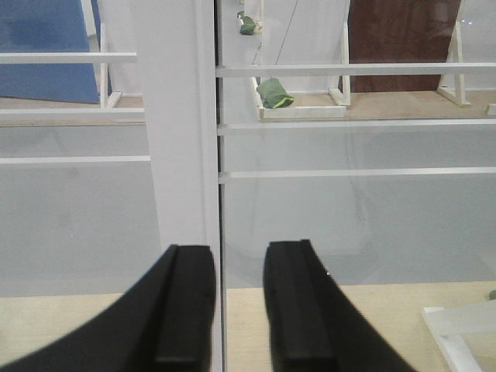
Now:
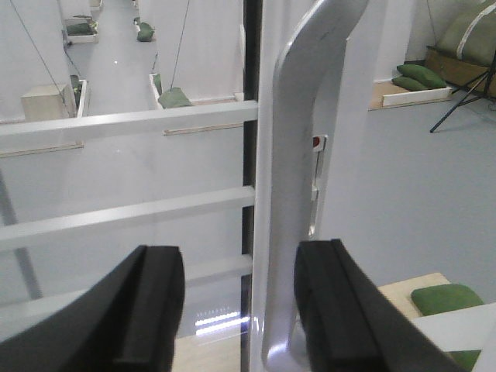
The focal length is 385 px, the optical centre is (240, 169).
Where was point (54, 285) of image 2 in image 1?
[255, 156]
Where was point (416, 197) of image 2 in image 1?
out of view
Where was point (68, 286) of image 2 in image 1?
[262, 158]
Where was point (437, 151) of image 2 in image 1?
out of view
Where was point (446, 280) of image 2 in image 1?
out of view
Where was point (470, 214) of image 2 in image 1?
out of view
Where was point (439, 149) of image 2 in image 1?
out of view
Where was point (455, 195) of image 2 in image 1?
out of view
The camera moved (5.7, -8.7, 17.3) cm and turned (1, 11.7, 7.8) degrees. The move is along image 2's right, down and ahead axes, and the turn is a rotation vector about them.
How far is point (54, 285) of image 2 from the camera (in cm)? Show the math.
In image 1: (255, 156)
Lens distortion: small
Without the rotation = (255, 156) rotated by (-1, -11.7, -7.8) degrees = (175, 166)
Shift in x = 175 - 54 = 121 px
Pixels from centre = 175 - 240 = -65 px
Depth = (focal length × move right - pixels from centre × move ahead) / shift = (385 × 5.7 - (-65) × 17.3) / 121 = (2194.5 - (-1124.5)) / 121 = 3319 / 121 = 27.4 cm
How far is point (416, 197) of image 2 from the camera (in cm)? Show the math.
In image 1: out of view, so can't triangulate
Depth by eye ≈ 186.1 cm
